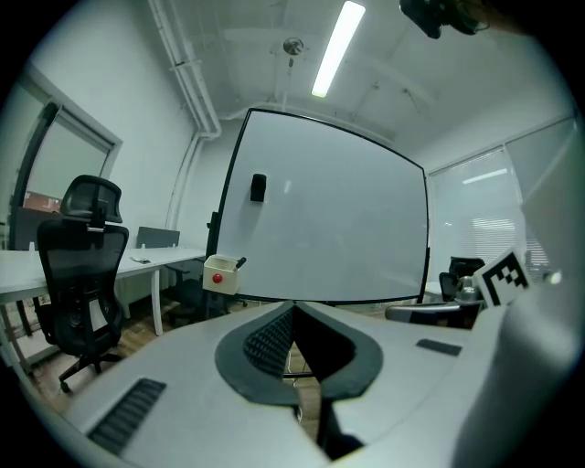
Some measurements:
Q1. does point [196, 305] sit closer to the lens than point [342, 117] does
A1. yes

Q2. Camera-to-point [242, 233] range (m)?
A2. Approximately 0.521m.

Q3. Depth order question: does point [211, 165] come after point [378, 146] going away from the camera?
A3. yes

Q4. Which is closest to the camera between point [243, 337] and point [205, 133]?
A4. The closer one is point [243, 337].

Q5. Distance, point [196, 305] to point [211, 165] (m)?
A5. roughly 2.149m

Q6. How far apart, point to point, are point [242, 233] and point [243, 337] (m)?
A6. It's about 0.498m.

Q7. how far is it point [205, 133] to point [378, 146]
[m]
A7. They're about 2.688m apart.

